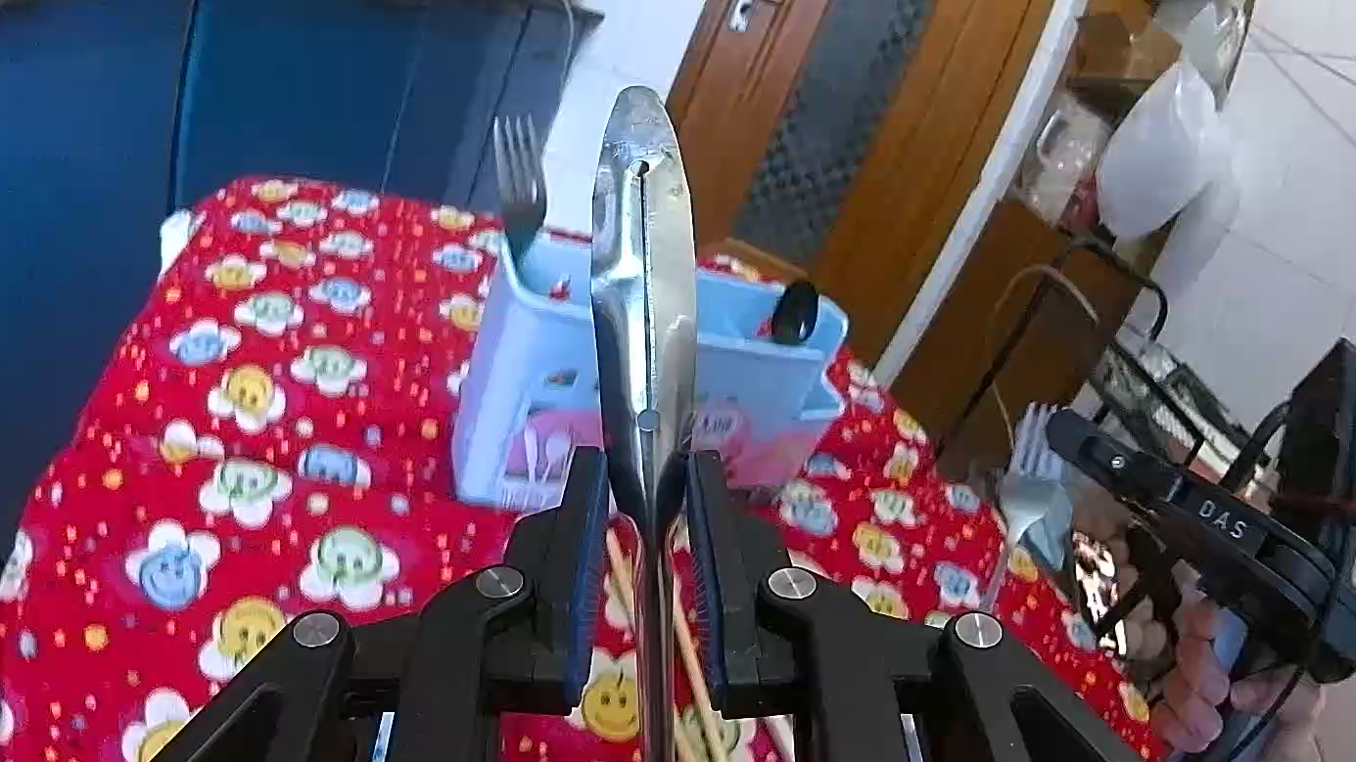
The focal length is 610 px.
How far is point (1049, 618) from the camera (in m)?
0.302
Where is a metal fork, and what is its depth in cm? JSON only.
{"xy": [516, 150], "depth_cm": 23.8}
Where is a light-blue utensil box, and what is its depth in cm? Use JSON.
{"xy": [766, 406], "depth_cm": 27.7}
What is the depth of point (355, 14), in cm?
69.8
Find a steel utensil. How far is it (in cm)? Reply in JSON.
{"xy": [641, 255], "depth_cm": 12.3}
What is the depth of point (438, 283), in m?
0.407
